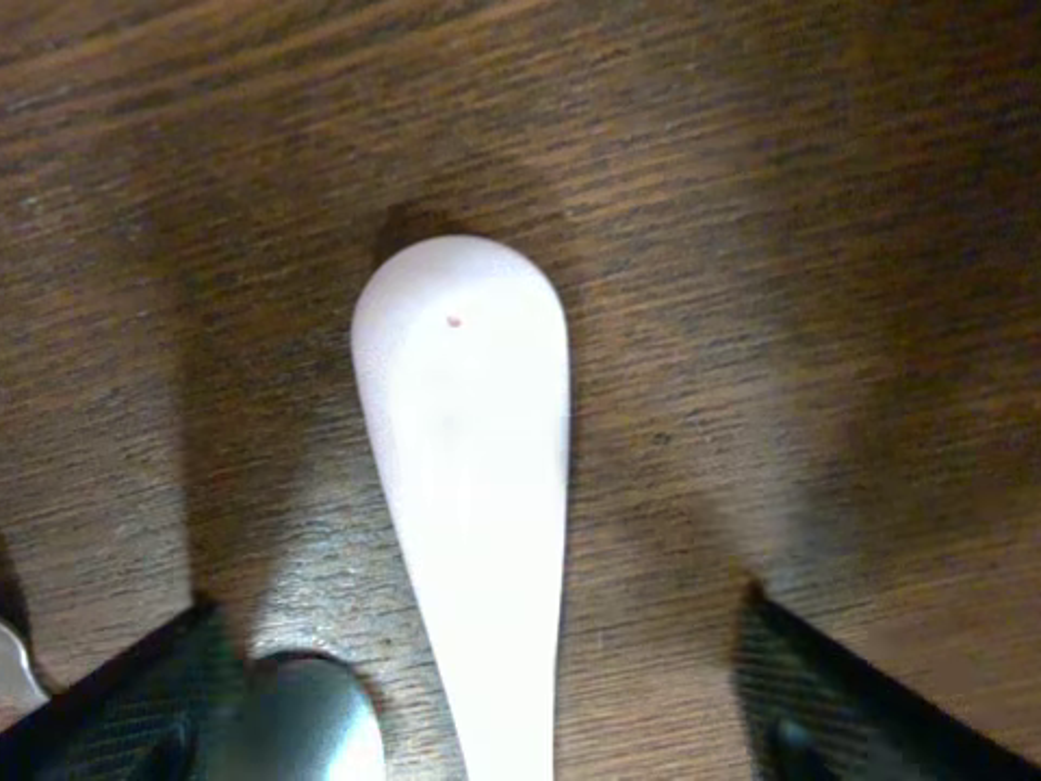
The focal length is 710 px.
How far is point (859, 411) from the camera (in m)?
0.08
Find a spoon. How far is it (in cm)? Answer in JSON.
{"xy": [458, 328], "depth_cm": 7.4}
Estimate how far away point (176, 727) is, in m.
0.08
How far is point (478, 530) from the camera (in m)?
0.09
